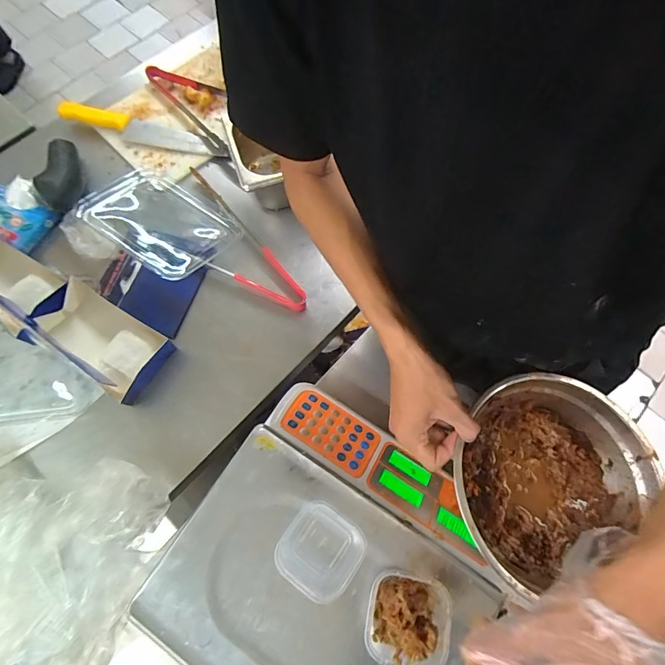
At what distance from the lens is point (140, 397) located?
58.6 centimetres

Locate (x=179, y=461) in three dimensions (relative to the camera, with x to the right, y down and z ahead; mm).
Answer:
(-219, 183, 565)

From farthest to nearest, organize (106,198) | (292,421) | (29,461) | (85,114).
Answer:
(85,114) → (106,198) → (29,461) → (292,421)

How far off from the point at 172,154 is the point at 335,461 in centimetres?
63.3

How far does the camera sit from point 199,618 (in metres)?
0.41

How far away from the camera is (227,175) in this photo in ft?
2.43

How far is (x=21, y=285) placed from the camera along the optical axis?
0.59 metres

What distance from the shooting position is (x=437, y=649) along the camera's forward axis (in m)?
0.38

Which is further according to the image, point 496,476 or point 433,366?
point 496,476

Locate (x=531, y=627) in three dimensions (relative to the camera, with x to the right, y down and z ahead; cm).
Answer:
(13.9, 20.7, 27.8)

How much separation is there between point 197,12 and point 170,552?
8.739 ft

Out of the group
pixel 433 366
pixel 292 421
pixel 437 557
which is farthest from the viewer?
pixel 292 421

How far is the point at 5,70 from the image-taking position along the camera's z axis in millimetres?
1758

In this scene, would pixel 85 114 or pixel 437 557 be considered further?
pixel 85 114

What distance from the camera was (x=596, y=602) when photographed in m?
0.26

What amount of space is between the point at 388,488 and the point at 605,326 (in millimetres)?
292

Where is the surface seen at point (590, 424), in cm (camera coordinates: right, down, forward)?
(31.2, 11.1, 48.0)

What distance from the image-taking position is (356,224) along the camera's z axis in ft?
1.43

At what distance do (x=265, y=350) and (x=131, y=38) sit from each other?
2.34 metres

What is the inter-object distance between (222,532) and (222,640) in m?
0.10

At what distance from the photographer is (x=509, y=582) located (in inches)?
14.70

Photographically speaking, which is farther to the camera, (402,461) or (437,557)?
(402,461)

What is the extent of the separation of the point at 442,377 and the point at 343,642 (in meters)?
0.29
